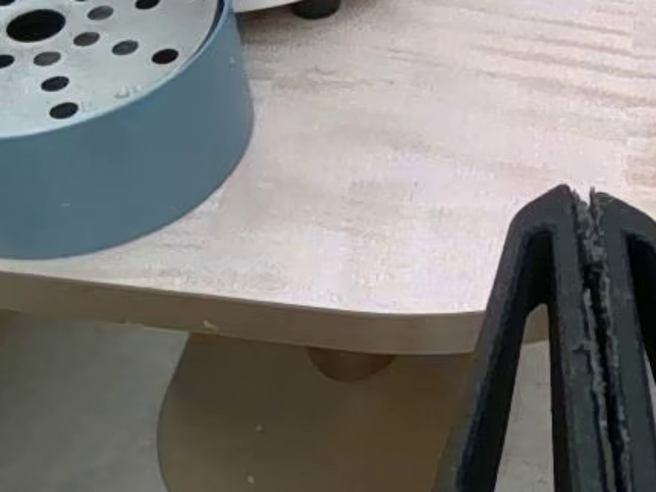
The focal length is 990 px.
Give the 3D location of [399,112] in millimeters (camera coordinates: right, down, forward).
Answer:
(27, -47, 352)

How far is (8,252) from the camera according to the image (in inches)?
12.43

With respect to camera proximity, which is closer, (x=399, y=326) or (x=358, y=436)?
(x=399, y=326)

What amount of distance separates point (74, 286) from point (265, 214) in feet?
0.202

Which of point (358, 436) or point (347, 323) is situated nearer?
point (347, 323)

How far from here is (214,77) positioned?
0.315 meters

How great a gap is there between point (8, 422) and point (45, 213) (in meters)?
0.889

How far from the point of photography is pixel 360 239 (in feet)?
1.026

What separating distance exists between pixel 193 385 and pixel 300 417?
131mm

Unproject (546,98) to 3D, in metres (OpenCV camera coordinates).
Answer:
(0.079, -0.053, 0.347)

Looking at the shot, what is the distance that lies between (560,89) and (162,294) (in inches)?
6.11

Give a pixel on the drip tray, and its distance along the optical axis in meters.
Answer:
(35, 90), 0.303 meters

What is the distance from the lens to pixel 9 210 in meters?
0.303

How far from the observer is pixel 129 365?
1158mm

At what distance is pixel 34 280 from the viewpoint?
31.6 cm

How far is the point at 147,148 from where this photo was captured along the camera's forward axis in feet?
0.995

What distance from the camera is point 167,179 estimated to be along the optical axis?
31.5 centimetres
